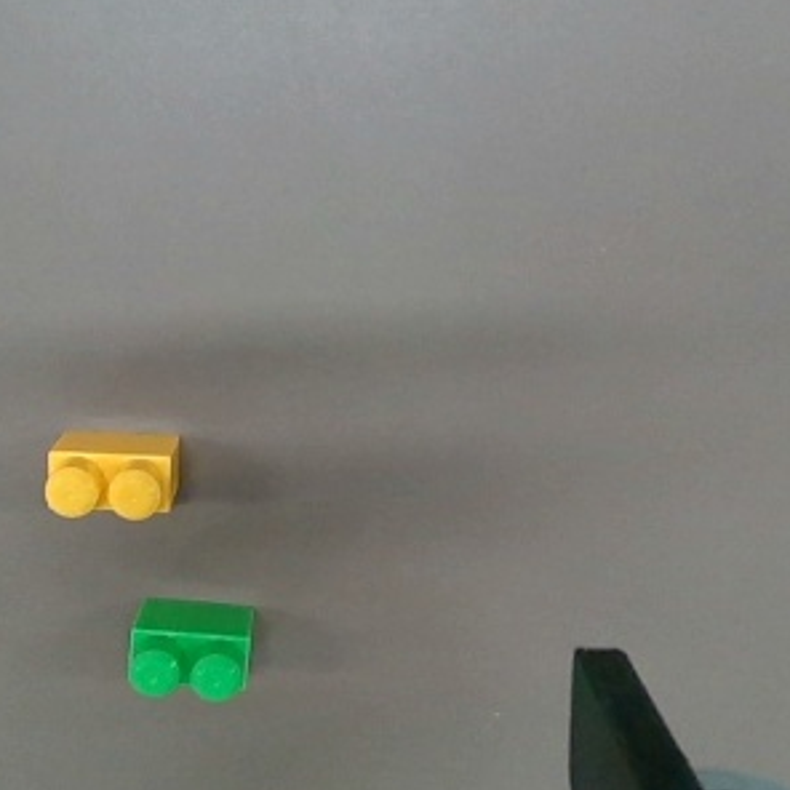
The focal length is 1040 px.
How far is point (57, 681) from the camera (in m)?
0.59
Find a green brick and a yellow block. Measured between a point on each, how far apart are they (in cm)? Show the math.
Green brick: pixel (188, 641), depth ≈ 53.9 cm
Yellow block: pixel (124, 473), depth ≈ 51.7 cm
Difference in the image plane ≈ 9.7 cm
Depth difference = 53.9 - 51.7 = 2.2 cm
Distance = √(difference in the image plane² + depth difference²) = √(9.7² + 2.2²) = 9.9 cm
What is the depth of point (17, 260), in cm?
54.9
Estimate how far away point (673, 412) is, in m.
0.57
